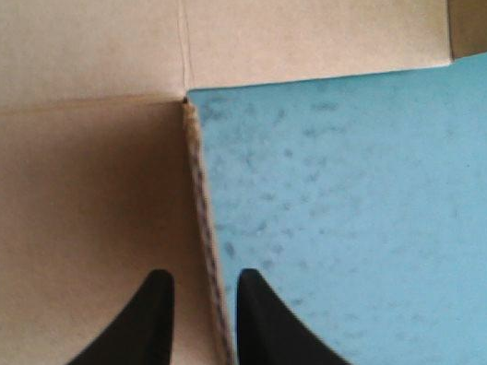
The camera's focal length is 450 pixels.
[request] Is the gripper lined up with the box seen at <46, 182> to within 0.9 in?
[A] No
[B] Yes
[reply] [A]
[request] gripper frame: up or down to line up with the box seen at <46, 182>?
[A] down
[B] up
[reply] [B]
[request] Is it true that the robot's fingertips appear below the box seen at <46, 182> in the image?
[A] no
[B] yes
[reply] [B]
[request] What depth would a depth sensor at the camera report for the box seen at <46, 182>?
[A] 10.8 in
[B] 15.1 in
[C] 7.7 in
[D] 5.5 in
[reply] [D]
